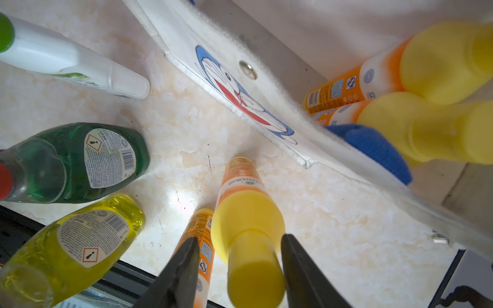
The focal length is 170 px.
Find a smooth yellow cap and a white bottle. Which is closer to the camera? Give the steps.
Smooth yellow cap: at (255, 278), depth ≈ 8.0 cm
White bottle: at (67, 60), depth ≈ 16.2 cm
Comparison: 8.0 < 16.2
Closer to the camera: smooth yellow cap
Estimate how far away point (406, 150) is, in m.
0.107
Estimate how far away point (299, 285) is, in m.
0.071
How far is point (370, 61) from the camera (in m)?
0.167
